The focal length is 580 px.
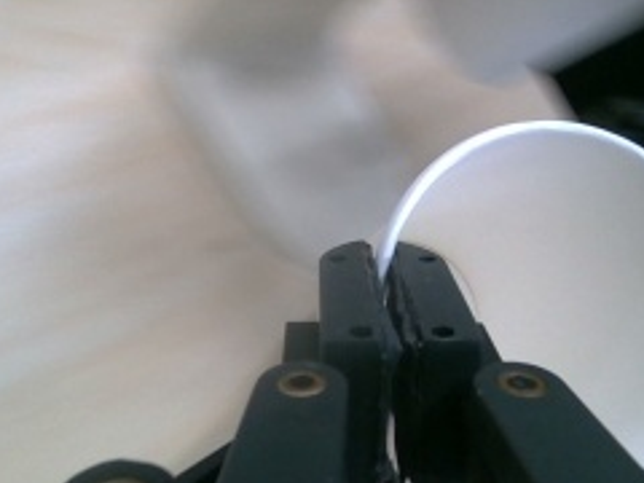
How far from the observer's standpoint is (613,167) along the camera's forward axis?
134 mm

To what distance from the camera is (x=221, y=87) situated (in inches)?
10.00

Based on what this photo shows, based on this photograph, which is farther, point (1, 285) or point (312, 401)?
point (1, 285)

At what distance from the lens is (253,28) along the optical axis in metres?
0.244

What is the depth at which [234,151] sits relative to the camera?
246 mm

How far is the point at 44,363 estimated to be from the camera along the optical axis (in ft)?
0.569

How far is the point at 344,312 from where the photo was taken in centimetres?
9.0

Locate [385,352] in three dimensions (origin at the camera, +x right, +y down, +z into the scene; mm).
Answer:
(9, 16, 84)

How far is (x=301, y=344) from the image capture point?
9.1cm

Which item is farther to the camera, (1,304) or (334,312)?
(1,304)

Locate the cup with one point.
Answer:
(588, 296)

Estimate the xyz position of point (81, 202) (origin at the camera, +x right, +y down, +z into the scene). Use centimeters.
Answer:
(-8.2, -1.3, 19.9)

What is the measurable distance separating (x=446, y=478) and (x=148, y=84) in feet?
0.671

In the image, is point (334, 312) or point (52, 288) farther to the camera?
point (52, 288)

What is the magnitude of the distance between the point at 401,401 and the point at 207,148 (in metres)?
0.181

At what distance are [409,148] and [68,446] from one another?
0.238 m

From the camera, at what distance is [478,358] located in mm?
80

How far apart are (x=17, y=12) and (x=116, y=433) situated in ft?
0.510
